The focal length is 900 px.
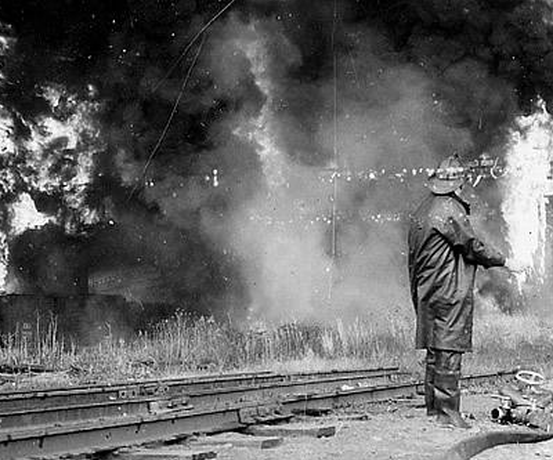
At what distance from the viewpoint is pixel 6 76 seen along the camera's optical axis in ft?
97.9

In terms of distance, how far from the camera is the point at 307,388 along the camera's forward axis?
9210 millimetres

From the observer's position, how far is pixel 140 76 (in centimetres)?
2852

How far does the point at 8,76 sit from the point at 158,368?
62.7 feet

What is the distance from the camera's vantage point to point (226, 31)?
29388mm

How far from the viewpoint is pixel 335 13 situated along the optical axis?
3108cm

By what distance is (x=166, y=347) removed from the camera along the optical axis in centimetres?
1454

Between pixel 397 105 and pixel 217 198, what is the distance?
20.8ft

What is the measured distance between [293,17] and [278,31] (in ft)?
4.08

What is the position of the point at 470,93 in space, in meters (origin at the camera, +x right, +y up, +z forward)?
(5.89, 4.15, 27.30)

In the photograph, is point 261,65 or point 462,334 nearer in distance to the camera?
point 462,334

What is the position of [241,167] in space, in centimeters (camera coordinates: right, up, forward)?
(-102, 181, 2651)

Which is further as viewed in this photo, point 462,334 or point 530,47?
point 530,47

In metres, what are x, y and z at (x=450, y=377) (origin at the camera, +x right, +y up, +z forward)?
(1.32, -1.12, 6.78)

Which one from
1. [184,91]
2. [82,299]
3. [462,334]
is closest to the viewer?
[462,334]

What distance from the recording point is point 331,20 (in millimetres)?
30795

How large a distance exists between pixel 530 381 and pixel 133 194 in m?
21.3

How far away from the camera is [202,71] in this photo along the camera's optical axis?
92.7 feet

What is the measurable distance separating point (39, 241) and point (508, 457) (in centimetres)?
2436

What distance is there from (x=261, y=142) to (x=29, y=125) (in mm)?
7691

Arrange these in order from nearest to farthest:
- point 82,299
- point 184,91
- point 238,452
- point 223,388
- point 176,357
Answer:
point 238,452
point 223,388
point 176,357
point 82,299
point 184,91

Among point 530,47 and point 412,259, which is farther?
point 530,47

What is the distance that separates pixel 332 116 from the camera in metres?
28.3
